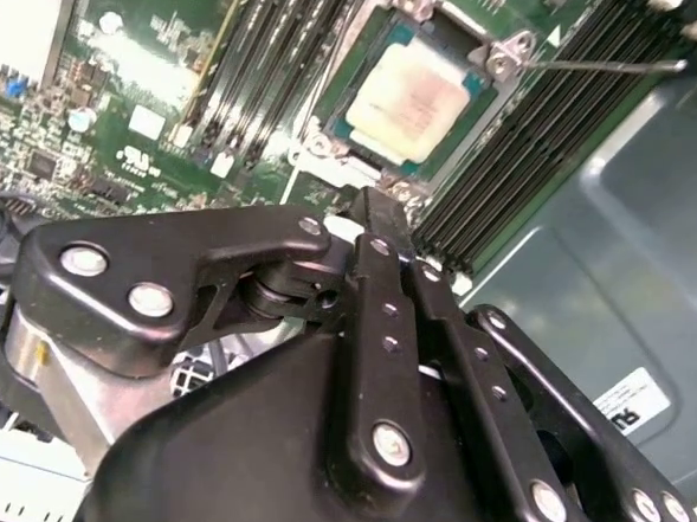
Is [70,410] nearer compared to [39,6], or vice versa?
[70,410]

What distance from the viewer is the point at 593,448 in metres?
0.10

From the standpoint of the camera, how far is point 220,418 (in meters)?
0.06

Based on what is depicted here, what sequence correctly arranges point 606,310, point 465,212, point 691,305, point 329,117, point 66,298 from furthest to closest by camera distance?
point 465,212
point 329,117
point 606,310
point 691,305
point 66,298

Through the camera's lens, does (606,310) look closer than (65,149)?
Yes

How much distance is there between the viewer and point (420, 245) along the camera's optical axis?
0.24 meters

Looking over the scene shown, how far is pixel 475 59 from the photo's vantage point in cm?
19.6

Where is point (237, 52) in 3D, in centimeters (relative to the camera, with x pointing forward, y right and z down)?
(18.9, -4.6, -8.5)

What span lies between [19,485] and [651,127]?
34.1 cm

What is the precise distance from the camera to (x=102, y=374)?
68mm

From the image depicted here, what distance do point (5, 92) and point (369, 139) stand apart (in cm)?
16.1

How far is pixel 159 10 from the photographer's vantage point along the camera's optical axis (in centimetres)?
18.2

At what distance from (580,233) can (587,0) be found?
0.317 feet

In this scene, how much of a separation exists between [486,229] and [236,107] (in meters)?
0.14

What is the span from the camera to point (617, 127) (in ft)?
0.72

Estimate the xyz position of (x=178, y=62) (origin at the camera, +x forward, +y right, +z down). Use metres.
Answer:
(0.194, -0.072, -0.084)

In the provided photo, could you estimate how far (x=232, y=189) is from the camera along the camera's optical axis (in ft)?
0.75

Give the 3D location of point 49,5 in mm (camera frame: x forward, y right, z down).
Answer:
(173, -114, -98)

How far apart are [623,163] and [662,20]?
59mm

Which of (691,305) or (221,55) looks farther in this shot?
(221,55)

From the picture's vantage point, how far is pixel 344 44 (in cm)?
19.2

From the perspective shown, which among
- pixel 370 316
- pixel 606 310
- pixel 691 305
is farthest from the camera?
pixel 606 310

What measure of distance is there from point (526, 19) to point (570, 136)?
58mm
